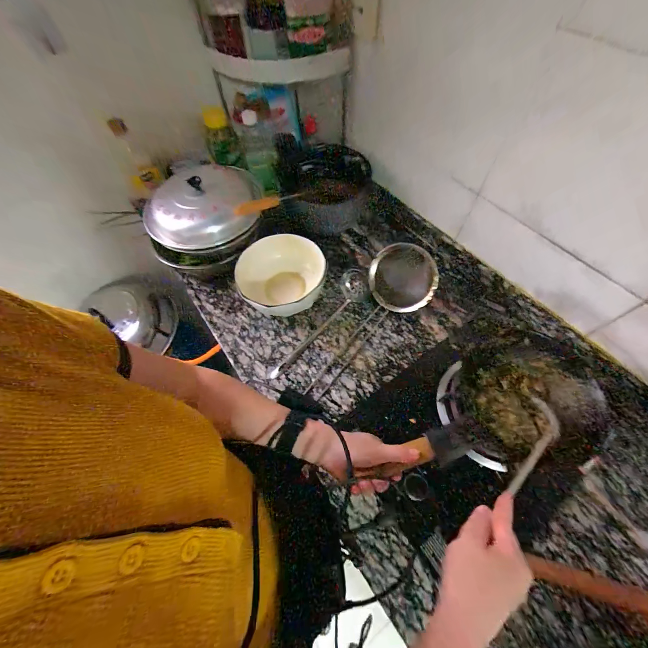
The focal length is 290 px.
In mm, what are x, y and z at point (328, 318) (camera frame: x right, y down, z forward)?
(10, -14, 680)

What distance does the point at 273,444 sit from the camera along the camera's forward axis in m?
0.386

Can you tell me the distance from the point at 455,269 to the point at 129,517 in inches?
27.95

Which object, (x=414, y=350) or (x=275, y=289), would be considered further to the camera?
(x=275, y=289)

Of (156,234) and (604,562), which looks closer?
(604,562)

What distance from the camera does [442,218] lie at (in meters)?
0.699

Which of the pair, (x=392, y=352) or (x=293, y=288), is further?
(x=293, y=288)

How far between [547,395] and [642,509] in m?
0.231

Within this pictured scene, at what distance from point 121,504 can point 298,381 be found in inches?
14.62

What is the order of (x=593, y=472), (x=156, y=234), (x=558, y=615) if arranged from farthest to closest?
1. (x=156, y=234)
2. (x=593, y=472)
3. (x=558, y=615)

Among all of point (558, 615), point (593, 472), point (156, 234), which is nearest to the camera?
point (558, 615)

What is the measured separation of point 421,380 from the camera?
60.7 cm

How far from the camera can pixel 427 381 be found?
23.78 inches

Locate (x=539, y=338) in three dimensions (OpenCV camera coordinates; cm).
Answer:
(43.7, 2.8, 59.0)

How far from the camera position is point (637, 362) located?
1.778 ft

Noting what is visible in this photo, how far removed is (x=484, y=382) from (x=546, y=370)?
0.115m

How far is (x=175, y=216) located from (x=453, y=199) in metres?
0.606

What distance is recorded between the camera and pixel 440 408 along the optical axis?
0.567 m

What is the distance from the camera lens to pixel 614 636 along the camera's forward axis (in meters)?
0.404

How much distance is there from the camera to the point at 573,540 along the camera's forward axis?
47.3 centimetres

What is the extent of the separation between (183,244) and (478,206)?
0.663 m

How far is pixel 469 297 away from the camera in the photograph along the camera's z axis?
66.5 centimetres

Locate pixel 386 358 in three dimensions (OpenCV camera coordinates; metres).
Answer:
(0.136, 0.075, 0.638)
